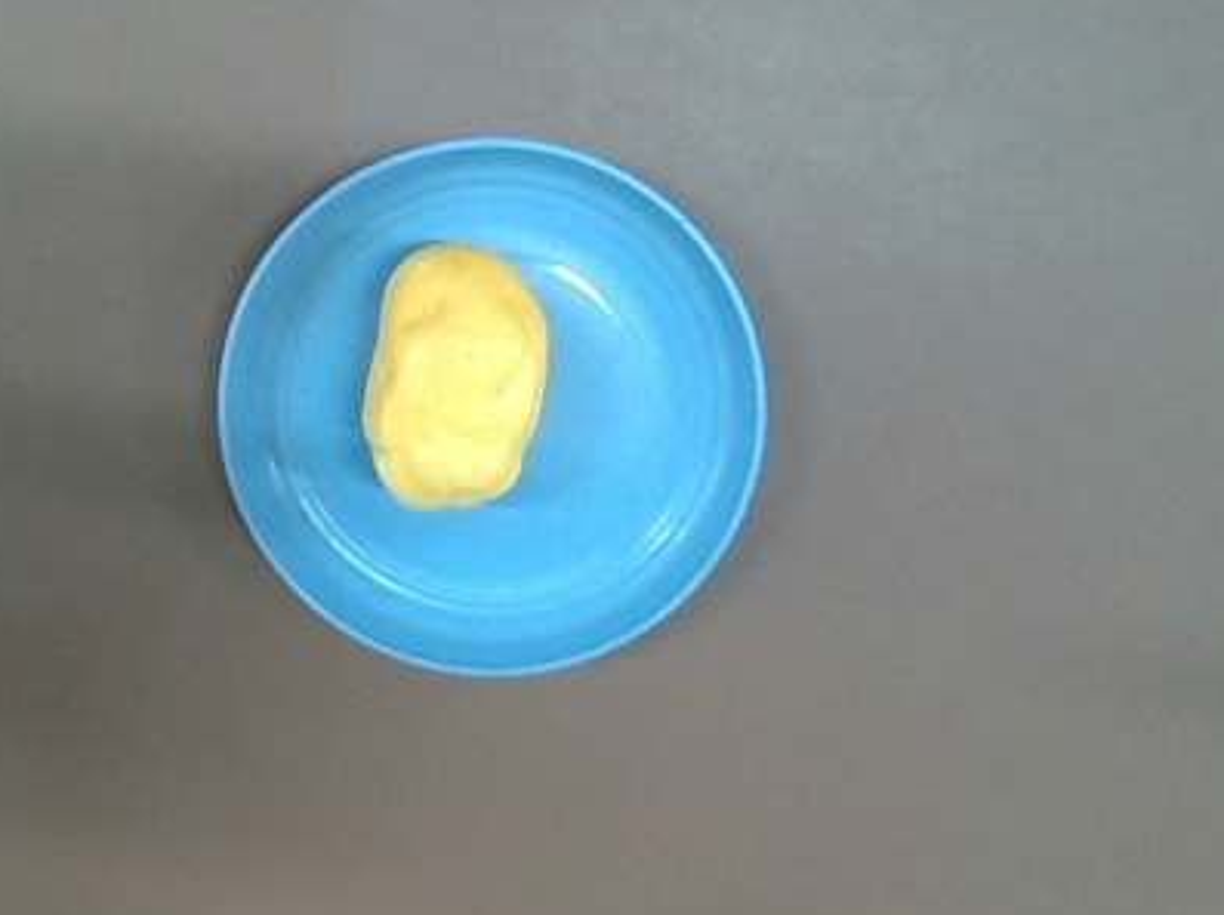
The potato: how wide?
6.1 centimeters
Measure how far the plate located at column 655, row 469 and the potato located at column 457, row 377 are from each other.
9.2 centimeters
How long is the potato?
9.1 centimeters
